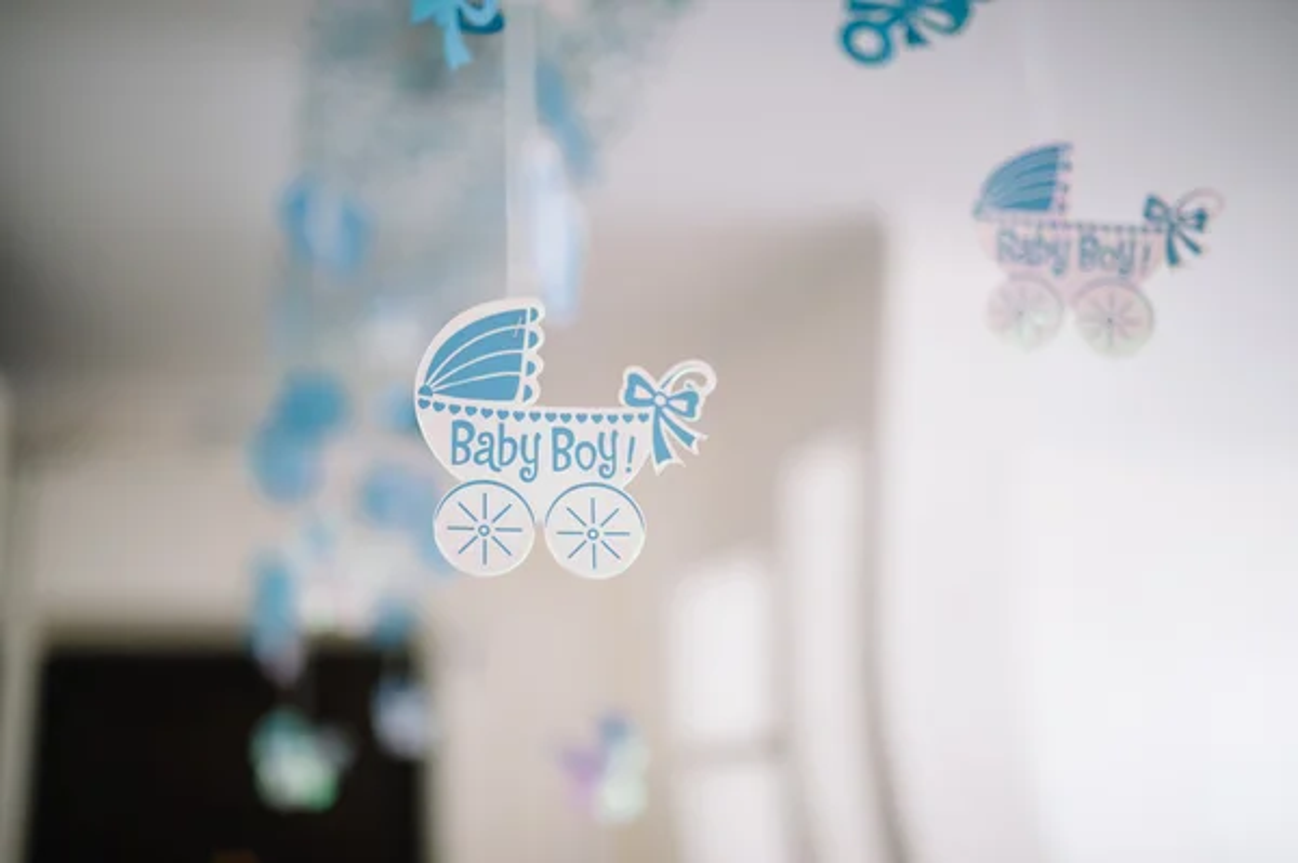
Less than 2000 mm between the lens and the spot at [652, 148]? Yes.
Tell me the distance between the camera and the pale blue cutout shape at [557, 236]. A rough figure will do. The depth of the pale blue cutout shape at [557, 236] is 1044 mm.
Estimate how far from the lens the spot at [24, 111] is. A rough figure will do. In camera coordinates, the spot at [24, 111] has a depth of 1026 mm.
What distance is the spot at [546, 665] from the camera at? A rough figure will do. In camera coordinates, the spot at [546, 665] has a depth of 1187 mm.
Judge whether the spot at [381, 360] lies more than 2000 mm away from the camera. No.
